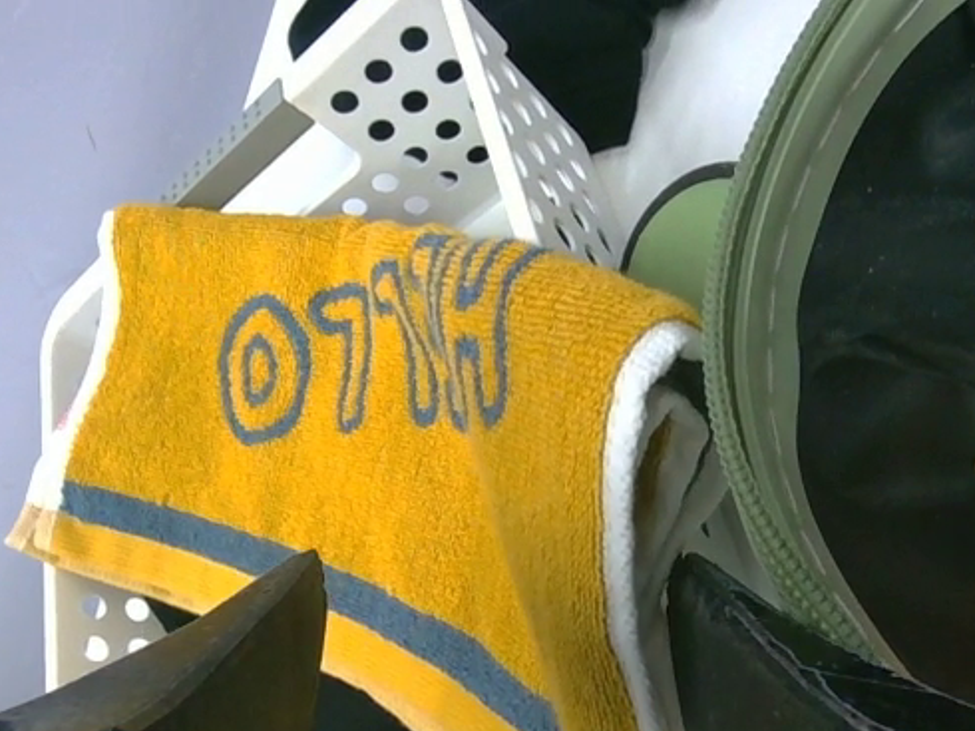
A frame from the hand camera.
Input: Approach-axis distance from fingertips to the towel at pixel (375, 391), please.
Output: About 9.1 centimetres, forward only.
Input: How far across, left or right, is the perforated basket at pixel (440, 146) from the jaws?
Output: Something like 1.9 centimetres to the left.
Input: How far sideways must you move the gripper to be aligned with the towel at pixel (375, 391)?
Output: Something like 3.5 centimetres to the left.
Input: How far in front of the tool tip does the perforated basket sit along the gripper's axis, ignoring sideways offset?
Output: Roughly 17.9 centimetres.
